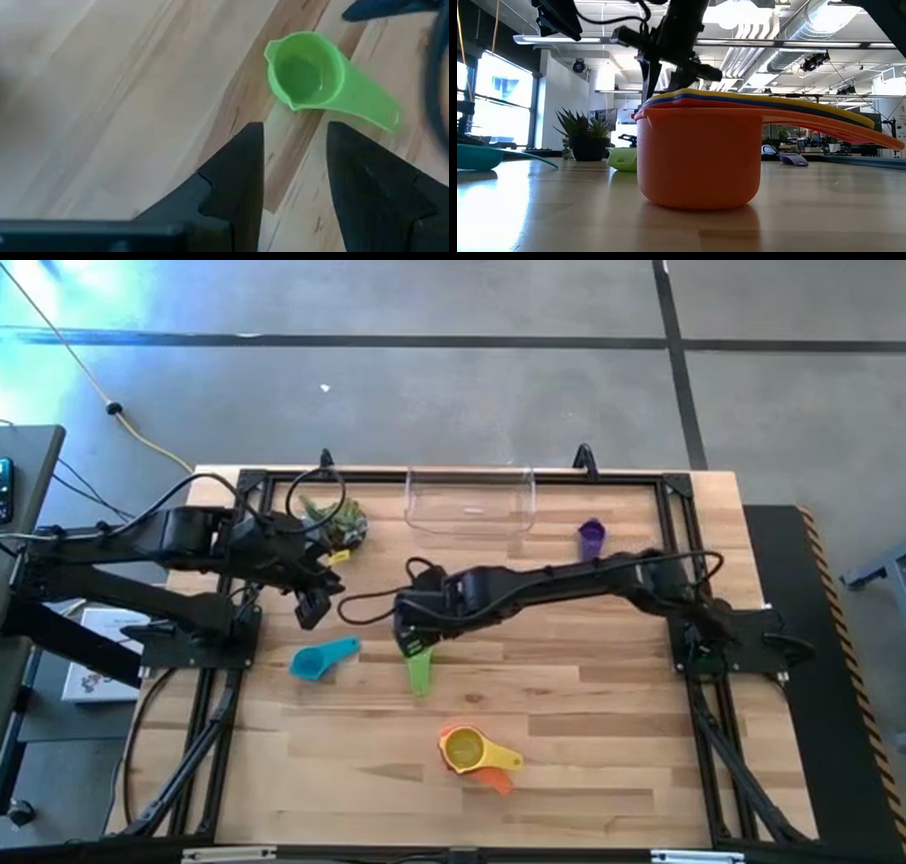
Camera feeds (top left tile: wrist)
### How far is the green cup seen at (325, 84) in front of your fingers, counting only the gripper's forward direction?
approx. 23.3 centimeters

### Estimate how far the green cup seen at (325, 84) sits to the left or right of the gripper tips.
right: 4.4 centimeters

